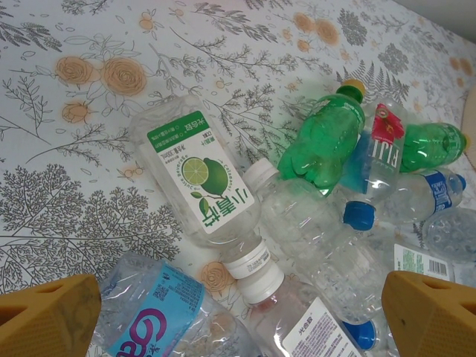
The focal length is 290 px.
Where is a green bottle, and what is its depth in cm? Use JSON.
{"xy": [328, 135], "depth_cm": 28.9}
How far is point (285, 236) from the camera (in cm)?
25.5
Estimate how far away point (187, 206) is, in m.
0.23
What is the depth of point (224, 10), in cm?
34.1
